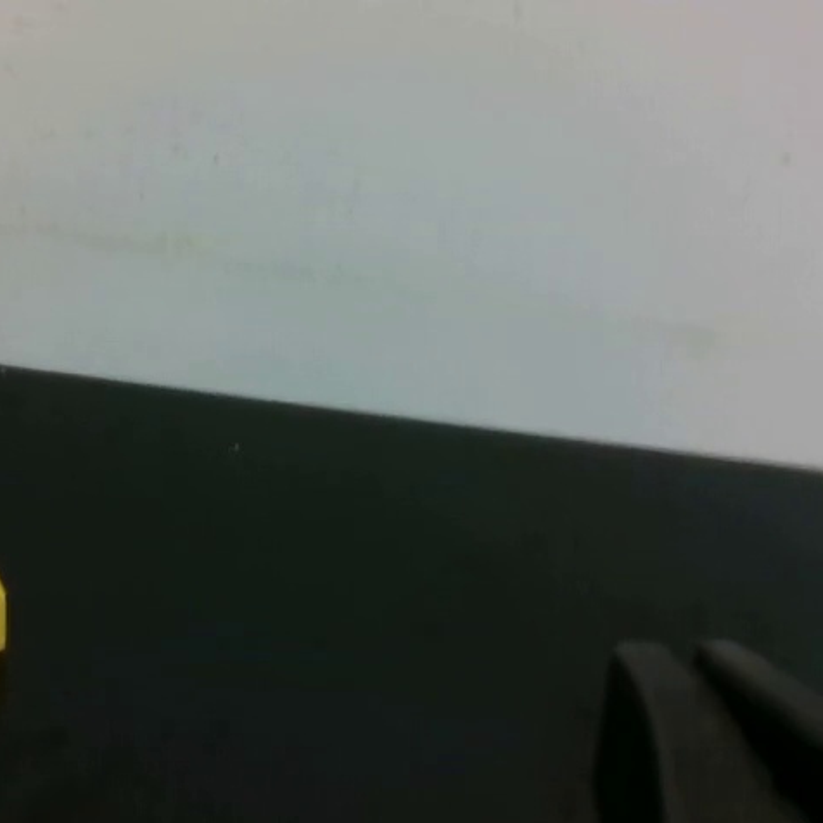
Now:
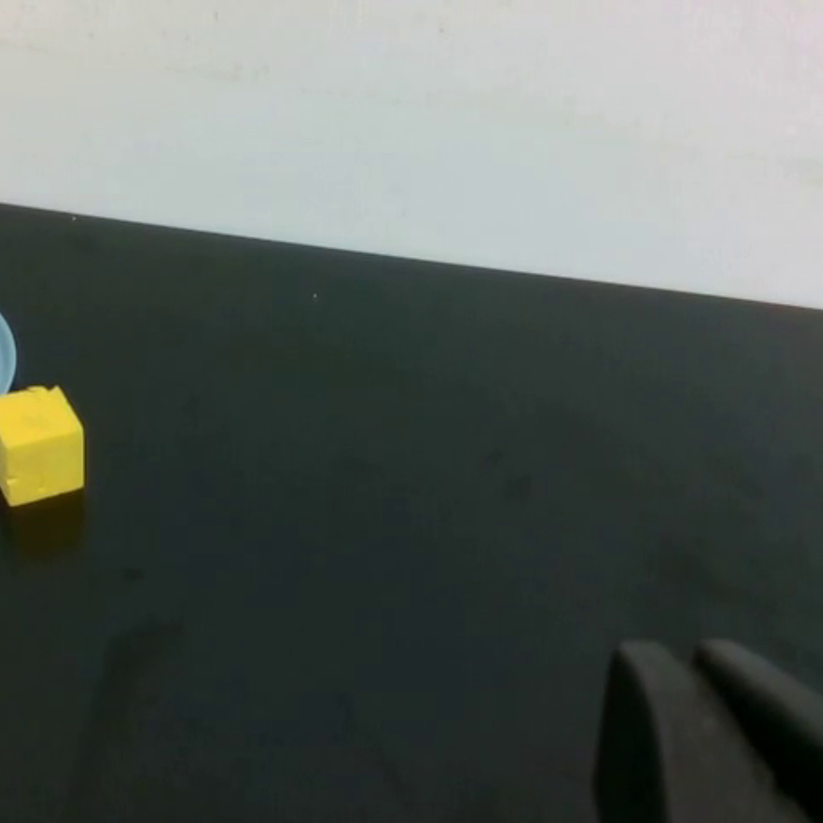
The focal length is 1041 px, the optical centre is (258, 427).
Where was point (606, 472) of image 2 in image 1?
[506, 619]
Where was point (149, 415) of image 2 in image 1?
[70, 571]
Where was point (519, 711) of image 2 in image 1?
out of view
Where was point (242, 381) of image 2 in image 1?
[162, 532]
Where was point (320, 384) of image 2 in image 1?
[237, 534]
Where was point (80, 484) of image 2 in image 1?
[1, 647]
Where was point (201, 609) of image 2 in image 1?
[116, 773]
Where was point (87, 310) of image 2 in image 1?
[12, 463]
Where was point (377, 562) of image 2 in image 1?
[289, 718]
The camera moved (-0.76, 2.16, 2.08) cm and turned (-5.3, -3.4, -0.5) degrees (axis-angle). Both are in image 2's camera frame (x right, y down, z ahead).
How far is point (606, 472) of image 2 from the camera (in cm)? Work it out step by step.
Same point in image 1: (506, 619)
Lens distortion: small
Without the rotation = (506, 619) rotated by (5.3, 3.4, 0.5) degrees = (567, 525)
Parallax in y = 525 - 472 = 53 px
Pixels from centre = 525 - 427 = 98 px
Depth = (focal length * move down - pixels from centre * move ahead) / parallax = (1041 * 2.16 - 98 * 2.08) / 53 = (2248.56 - 203.84) / 53 = 2044.72 / 53 = 38.6 cm
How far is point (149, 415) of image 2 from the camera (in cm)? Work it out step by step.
Same point in image 1: (70, 571)
Lens distortion: small
Without the rotation = (70, 571) rotated by (5.3, 3.4, 0.5) degrees = (134, 472)
Parallax in y = 472 - 415 = 57 px
Pixels from centre = 472 - 427 = 45 px
Depth = (focal length * move down - pixels from centre * move ahead) / parallax = (1041 * 2.16 - 45 * 2.08) / 57 = (2248.56 - 93.6) / 57 = 2154.96 / 57 = 37.8 cm
